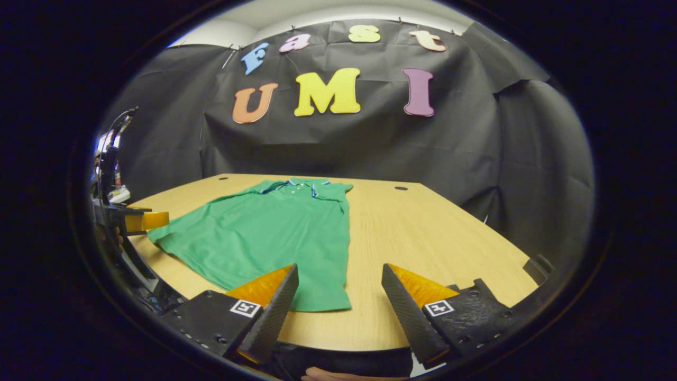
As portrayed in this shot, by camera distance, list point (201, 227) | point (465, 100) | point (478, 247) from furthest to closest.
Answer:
1. point (465, 100)
2. point (201, 227)
3. point (478, 247)

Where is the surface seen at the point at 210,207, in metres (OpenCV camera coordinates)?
(-0.357, 0.039, 0.366)

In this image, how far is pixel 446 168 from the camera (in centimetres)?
68.5

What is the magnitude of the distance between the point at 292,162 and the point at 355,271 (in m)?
0.772

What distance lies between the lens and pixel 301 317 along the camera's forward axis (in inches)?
5.09

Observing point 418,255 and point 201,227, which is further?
point 201,227

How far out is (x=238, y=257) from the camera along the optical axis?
207 millimetres

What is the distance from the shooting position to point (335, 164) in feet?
2.732

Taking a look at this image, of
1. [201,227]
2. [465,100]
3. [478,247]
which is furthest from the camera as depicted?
[465,100]

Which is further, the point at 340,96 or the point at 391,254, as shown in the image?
the point at 340,96

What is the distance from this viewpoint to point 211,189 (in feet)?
1.802

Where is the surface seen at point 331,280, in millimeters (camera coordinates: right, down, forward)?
(-11, 120, 185)

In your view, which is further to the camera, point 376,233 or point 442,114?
point 442,114

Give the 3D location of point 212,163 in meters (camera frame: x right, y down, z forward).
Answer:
(-0.883, -0.247, 0.904)

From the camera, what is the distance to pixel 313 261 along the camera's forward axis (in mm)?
223

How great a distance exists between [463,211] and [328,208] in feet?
1.332

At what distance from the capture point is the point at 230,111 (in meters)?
0.794

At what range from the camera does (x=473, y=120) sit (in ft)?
1.843

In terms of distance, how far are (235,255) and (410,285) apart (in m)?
0.241

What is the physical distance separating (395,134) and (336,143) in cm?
29.2

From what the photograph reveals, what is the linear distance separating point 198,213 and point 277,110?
74.2 cm

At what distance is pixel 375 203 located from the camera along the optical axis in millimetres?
467

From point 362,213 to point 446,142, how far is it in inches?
24.51
